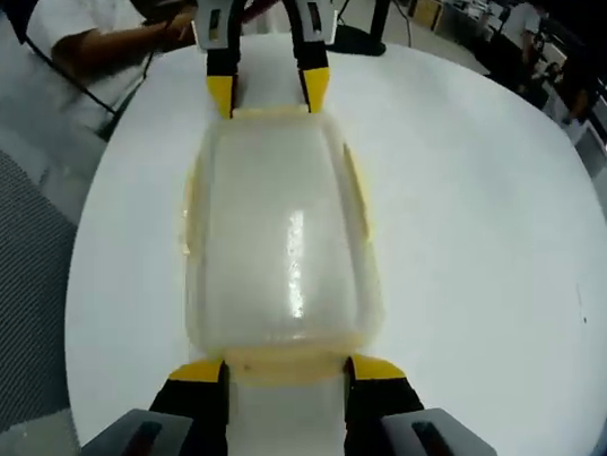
farther one between point 180,329 and point 334,173: point 334,173
point 450,168 depth from viewpoint (mm): 185
point 298,349 depth value (mm): 109
point 327,138 vs point 129,392 nearer: point 129,392
Distance (point 327,138, point 129,392) (mm): 234
